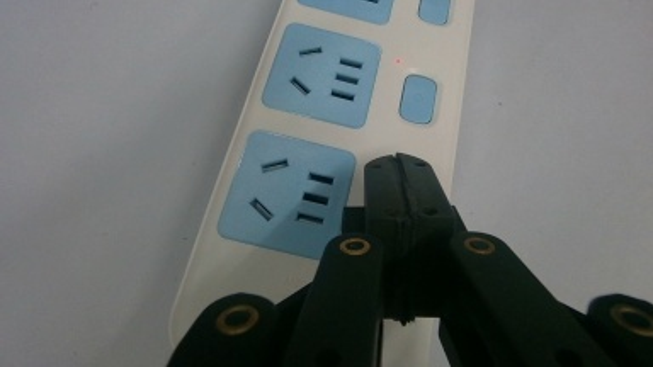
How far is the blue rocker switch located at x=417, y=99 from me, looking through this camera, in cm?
About 13 centimetres from the camera.
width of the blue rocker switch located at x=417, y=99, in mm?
About 11 millimetres, judging by the image.
